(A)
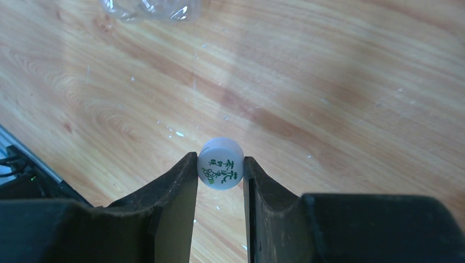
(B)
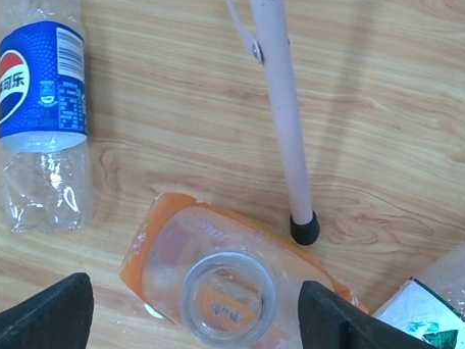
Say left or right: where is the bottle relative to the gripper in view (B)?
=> left
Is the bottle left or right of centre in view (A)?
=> left
